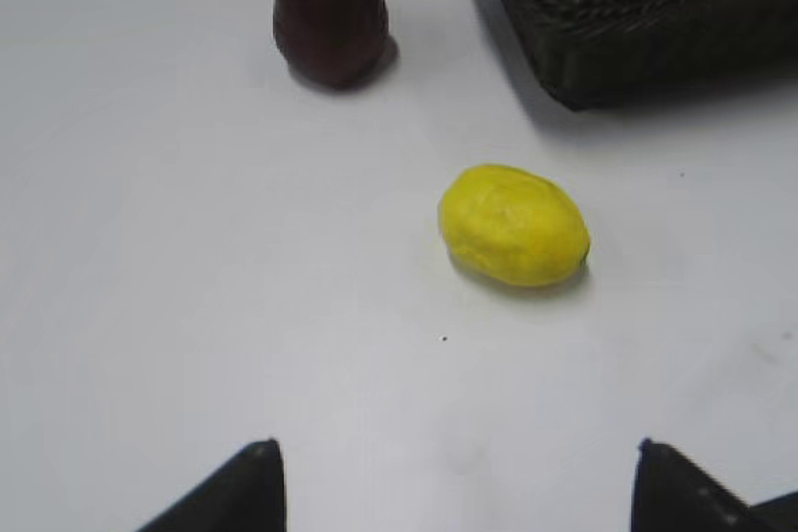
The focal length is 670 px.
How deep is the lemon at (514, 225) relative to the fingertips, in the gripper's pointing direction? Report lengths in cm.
16.2
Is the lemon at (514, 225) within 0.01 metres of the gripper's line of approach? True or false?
false
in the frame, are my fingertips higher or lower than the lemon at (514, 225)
lower
